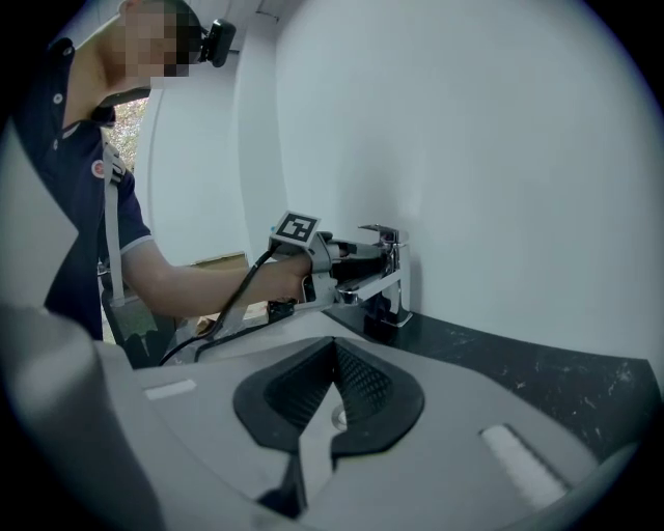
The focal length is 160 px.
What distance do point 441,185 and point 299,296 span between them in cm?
29.2

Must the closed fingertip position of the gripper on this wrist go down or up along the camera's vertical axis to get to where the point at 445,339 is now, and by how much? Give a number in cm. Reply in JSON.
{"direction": "down", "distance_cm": 6.9}

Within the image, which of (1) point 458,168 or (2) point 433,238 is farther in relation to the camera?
(2) point 433,238

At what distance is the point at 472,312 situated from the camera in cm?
21.3

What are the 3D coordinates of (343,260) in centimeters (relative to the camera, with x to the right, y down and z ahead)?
(1.8, -0.1, 24.7)

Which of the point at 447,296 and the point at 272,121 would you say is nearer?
the point at 447,296

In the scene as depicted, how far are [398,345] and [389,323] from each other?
0.055 m

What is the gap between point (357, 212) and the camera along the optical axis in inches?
15.00

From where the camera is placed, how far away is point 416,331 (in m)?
0.237

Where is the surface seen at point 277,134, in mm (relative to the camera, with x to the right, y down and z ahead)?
(-261, -601, 598)

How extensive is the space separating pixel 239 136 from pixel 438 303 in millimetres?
906

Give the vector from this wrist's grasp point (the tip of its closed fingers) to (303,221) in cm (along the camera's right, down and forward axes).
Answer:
(-3.9, -11.5, 13.1)

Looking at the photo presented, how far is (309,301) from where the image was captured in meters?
0.209

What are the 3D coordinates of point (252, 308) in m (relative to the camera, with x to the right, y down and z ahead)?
(-0.209, 0.123, 0.374)

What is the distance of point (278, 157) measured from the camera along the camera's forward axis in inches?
24.22

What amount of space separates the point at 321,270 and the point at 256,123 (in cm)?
79.3

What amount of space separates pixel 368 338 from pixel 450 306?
165 millimetres

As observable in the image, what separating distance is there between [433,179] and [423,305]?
241 mm

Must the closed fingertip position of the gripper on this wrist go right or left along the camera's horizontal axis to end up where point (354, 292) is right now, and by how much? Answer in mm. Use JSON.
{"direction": "right", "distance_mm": 35}

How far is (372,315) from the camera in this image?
11.62 inches

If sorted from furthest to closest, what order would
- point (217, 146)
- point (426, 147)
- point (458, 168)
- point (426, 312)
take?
point (217, 146) > point (426, 312) > point (426, 147) > point (458, 168)

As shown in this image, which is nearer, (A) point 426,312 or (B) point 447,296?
(B) point 447,296

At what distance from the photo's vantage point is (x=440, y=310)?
264mm

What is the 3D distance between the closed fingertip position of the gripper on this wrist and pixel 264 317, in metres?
0.287

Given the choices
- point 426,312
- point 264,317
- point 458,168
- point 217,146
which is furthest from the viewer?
point 217,146

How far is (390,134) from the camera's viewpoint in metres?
0.258

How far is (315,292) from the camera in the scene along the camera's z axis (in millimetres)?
210
